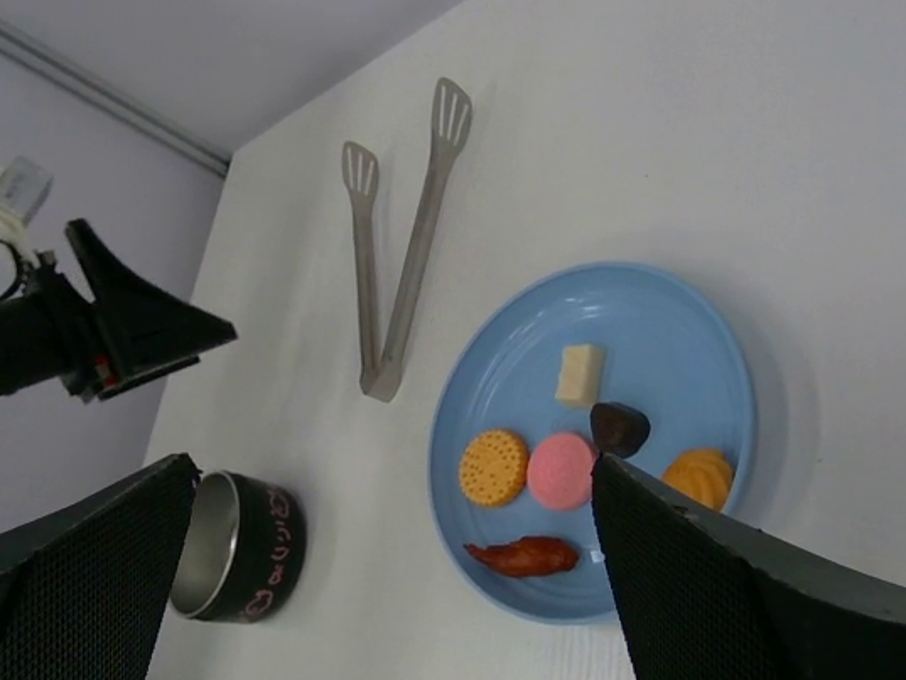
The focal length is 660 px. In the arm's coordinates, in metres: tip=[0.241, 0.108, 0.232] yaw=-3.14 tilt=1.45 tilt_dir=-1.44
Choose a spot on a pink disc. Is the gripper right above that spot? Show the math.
Pink disc: at (560, 463)
Going straight down, the gripper lands at: (759, 598)
Gap right in the image ~ -0.082 m
Gap up in the image ~ 0.083 m
Image right, in the arm's axes = (cos(yaw), sin(yaw)) = (cos(-3.14), sin(-3.14)) = (-1.000, -0.002)
Image up, in the arm's axes = (-sin(yaw), cos(yaw)) = (0.002, -1.000)
Move = gap right * image right + gap up * image up = -0.082 * (-1.000, -0.002) + 0.083 * (0.002, -1.000) = (0.082, -0.083) m
Goal = tip + move = (0.241, 0.108) + (0.082, -0.083) = (0.323, 0.025) m
Length of the move = sqrt(0.082**2 + (-0.083)**2) = 0.117 m
Lined up (within 0.02 m)? 0.117 >= 0.02, so no
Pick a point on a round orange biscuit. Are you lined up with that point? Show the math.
Round orange biscuit: at (493, 466)
Going straight down, the gripper lands at: (759, 598)
Gap right in the image ~ -0.126 m
Gap up in the image ~ 0.092 m
Image right, in the arm's axes = (cos(yaw), sin(yaw)) = (cos(-3.14), sin(-3.14)) = (-1.000, -0.002)
Image up, in the arm's axes = (-sin(yaw), cos(yaw)) = (0.002, -1.000)
Move = gap right * image right + gap up * image up = -0.126 * (-1.000, -0.002) + 0.092 * (0.002, -1.000) = (0.126, -0.092) m
Goal = tip + move = (0.241, 0.108) + (0.126, -0.092) = (0.367, 0.016) m
Length of the move = sqrt(0.126**2 + (-0.092)**2) = 0.156 m
Lined up (within 0.02 m)? 0.156 >= 0.02, so no
